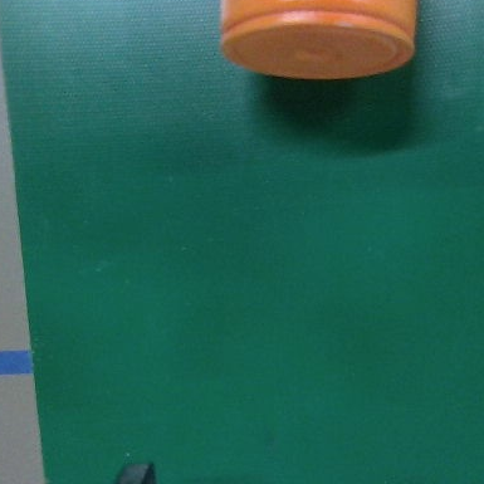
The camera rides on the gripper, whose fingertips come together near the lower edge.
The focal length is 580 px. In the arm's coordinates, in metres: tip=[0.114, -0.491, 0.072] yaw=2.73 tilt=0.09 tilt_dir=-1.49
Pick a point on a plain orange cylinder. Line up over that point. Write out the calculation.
Plain orange cylinder: at (299, 18)
Going straight down, the gripper lands at: (329, 466)
Gap right in the image ≈ -0.005 m
Gap up in the image ≈ 0.109 m
Image right, in the arm's axes = (cos(yaw), sin(yaw)) = (cos(2.73), sin(2.73)) = (-0.916, 0.400)
Image up, in the arm's axes = (-sin(yaw), cos(yaw)) = (-0.400, -0.916)
Move = gap right * image right + gap up * image up = -0.005 * (-0.916, 0.400) + 0.109 * (-0.400, -0.916) = (-0.039, -0.102) m
Target = tip + move = (0.114, -0.491) + (-0.039, -0.102) = (0.075, -0.593) m
Distance to move = sqrt((-0.039)^2 + (-0.102)^2) = 0.109 m
Lined up already (within 0.02 m)? 0.109 >= 0.02, so no
